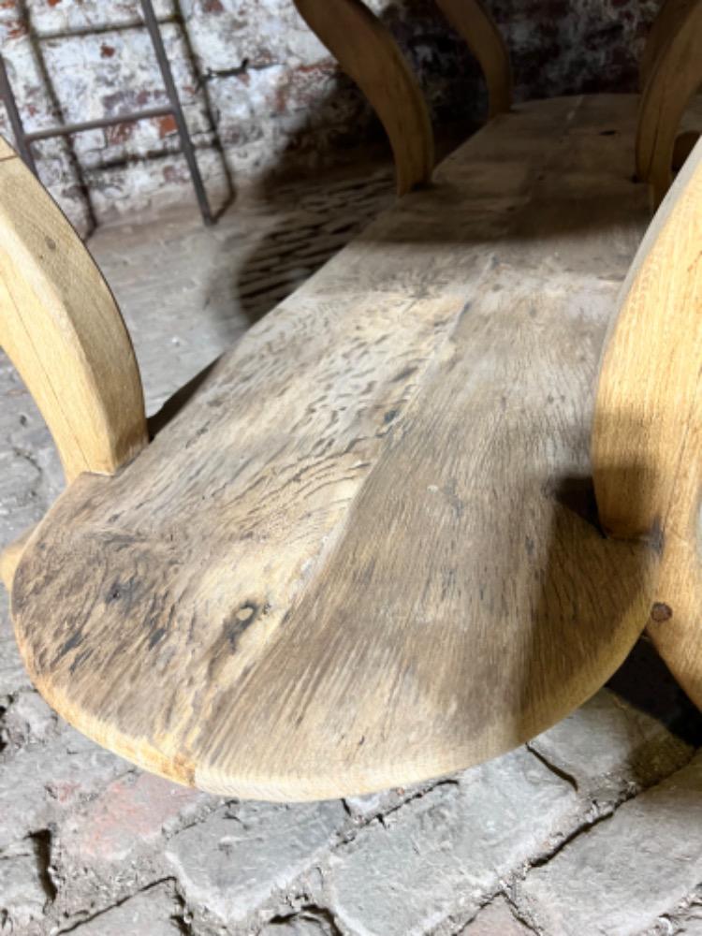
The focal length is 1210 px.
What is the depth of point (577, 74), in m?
3.22
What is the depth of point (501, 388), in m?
1.38
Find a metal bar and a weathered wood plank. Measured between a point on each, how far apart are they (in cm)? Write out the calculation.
Metal bar: pixel (98, 124), depth ≈ 296.0 cm
Weathered wood plank: pixel (372, 501), depth ≈ 126.9 cm
Offset in the image plane ≈ 108.0 cm
Depth offset = 296.0 − 126.9 = 169.1 cm
Distance = √(offset in the image plane² + depth offset²) = √(108.0² + 169.1²) = 200.6 cm
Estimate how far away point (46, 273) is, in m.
1.28
